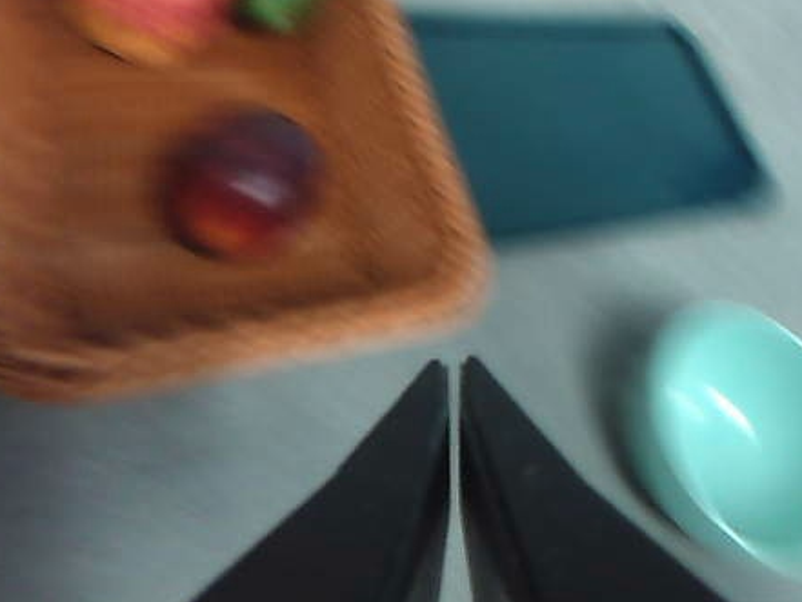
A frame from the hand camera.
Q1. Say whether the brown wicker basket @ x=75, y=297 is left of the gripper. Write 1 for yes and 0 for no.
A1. 1

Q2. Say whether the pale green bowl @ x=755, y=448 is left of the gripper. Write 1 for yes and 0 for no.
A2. 0

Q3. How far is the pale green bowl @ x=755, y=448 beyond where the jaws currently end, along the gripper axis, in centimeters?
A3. around 25.7 centimeters

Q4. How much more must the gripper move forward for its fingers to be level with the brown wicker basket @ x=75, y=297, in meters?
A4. around 0.193 meters

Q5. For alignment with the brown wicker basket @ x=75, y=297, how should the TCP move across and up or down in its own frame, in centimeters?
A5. 15.4 centimeters to the left; 8.9 centimeters down

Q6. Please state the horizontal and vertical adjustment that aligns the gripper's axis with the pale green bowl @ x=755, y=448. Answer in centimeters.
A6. 15.7 centimeters to the right; 21.3 centimeters down

